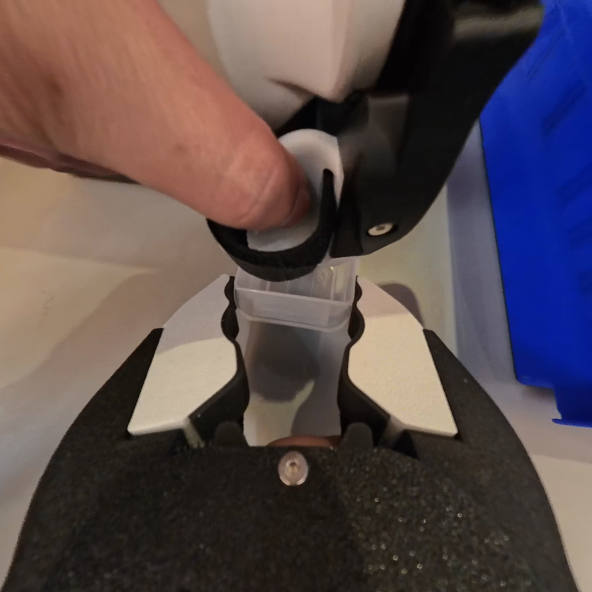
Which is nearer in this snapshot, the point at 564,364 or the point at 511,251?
the point at 564,364

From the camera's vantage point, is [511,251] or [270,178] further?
[511,251]

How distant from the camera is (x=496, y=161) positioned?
18.4 centimetres

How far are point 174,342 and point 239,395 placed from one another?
0.030m

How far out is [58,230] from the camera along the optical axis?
0.639 ft

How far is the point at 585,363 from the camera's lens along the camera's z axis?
10.2cm

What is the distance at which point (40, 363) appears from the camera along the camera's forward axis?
15.9 centimetres

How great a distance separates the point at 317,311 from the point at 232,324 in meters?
0.038

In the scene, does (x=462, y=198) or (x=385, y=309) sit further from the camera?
(x=462, y=198)

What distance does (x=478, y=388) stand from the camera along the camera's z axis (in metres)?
0.069

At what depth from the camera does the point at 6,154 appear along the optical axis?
0.056m

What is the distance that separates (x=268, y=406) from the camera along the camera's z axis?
0.475ft

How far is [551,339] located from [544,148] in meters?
0.104

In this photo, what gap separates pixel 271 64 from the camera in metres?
0.050

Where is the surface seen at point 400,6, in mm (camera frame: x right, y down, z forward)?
(13, -37, 32)

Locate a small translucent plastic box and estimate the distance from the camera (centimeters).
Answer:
(291, 320), 12.1 centimeters

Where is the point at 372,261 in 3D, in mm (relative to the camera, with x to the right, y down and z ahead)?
(54, -24, 175)

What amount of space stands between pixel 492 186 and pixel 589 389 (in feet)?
0.493
